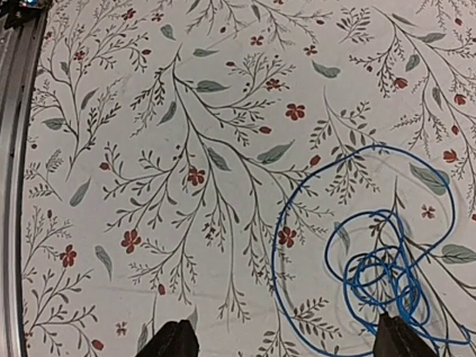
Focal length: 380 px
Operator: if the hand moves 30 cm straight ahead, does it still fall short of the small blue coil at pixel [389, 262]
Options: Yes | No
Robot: No
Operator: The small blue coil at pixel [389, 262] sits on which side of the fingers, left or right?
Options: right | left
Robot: right
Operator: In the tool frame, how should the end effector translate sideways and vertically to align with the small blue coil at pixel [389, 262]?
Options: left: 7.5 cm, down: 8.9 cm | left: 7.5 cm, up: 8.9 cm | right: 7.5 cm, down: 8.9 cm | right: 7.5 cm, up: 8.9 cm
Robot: right: 7.5 cm, down: 8.9 cm
